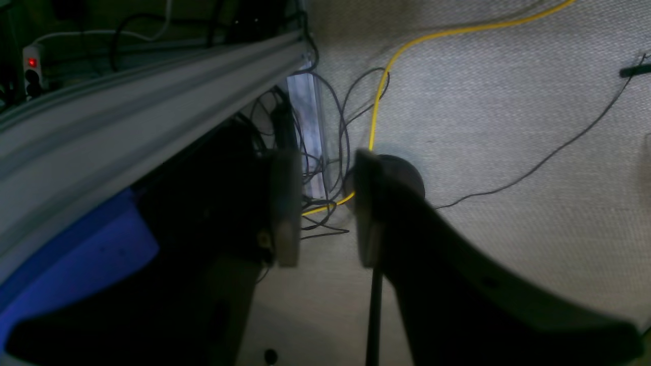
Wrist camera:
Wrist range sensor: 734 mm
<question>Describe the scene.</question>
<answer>Two dark, blurry gripper fingers reach over a grey, fabric-like surface with a yellow cable and tangled thin black wires on it. A long pale metal rail runs diagonally on the left, with something blue below it and a small red light near the top left corner.</answer>
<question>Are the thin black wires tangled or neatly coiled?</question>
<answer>Tangled in loose loops.</answer>
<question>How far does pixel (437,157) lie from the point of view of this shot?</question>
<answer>approx. 75.9 centimeters</answer>
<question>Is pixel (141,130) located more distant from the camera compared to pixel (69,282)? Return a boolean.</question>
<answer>true</answer>
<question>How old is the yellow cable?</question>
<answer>I can't tell the yellow cable's age from a photo.</answer>
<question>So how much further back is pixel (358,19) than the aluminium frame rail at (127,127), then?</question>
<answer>approx. 42.7 centimeters</answer>
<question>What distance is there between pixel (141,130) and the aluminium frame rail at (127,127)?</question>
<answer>approx. 1.0 centimeters</answer>
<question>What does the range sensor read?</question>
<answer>734 mm.</answer>
